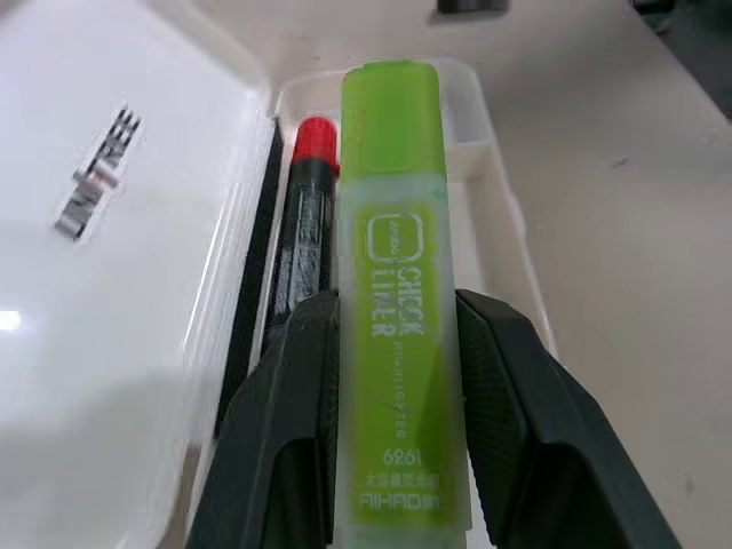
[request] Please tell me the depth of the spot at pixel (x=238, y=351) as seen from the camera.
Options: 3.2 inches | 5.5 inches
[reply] 5.5 inches
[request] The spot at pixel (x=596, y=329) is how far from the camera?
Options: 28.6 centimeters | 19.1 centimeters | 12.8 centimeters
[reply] 12.8 centimeters
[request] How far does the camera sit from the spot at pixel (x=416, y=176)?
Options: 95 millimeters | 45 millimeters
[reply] 95 millimeters
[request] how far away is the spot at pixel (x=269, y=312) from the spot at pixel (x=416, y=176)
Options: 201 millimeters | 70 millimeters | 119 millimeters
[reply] 70 millimeters
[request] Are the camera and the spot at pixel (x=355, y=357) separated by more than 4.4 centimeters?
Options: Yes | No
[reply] Yes
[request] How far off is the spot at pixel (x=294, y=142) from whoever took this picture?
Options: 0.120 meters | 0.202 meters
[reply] 0.202 meters
